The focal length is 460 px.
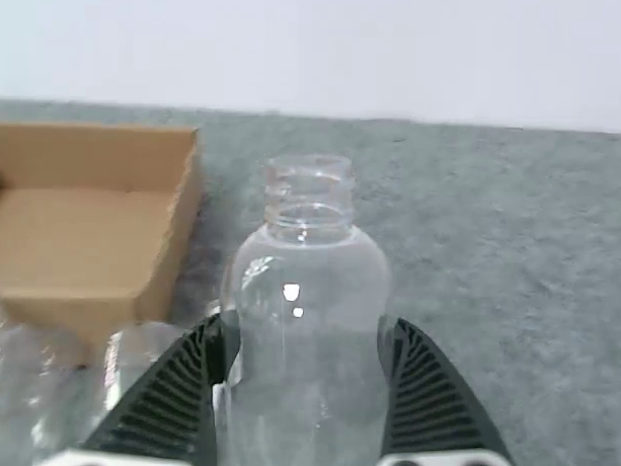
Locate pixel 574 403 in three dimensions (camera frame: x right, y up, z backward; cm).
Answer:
(14.0, -9.1, -24.0)

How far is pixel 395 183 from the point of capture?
14.94 inches

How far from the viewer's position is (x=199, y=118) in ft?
1.53

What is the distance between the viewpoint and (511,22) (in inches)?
15.72

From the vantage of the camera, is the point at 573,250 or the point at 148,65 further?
the point at 148,65

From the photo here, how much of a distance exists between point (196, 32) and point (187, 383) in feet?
1.38

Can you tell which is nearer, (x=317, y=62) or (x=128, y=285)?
(x=128, y=285)

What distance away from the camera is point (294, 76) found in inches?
17.94

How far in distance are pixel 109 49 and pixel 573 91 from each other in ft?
1.52

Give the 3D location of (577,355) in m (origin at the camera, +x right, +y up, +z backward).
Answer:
(0.153, -0.070, -0.259)

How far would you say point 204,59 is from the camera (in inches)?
18.24

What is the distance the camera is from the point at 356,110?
0.47 metres

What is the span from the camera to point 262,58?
0.45 meters

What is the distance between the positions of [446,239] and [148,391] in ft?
0.89

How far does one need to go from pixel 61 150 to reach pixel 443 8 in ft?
1.10

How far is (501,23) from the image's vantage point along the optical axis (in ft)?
1.31

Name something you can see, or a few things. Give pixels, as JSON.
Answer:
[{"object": "upright bottle", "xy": [306, 292]}]
